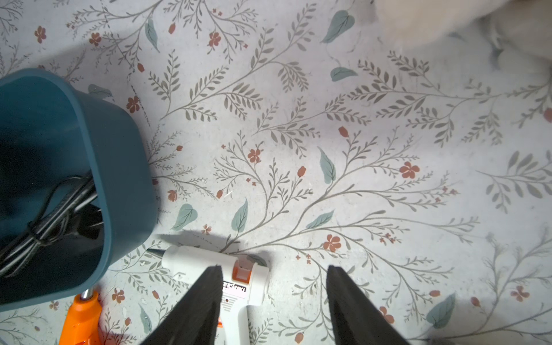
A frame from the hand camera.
Q: From the wrist camera, does the white glue gun at <187, 260> show up left or right of the gripper?
A: left
Q: Along the approach axis only, how far from the fingertips to the white glue gun at <187, 260>?
A: approximately 6.3cm
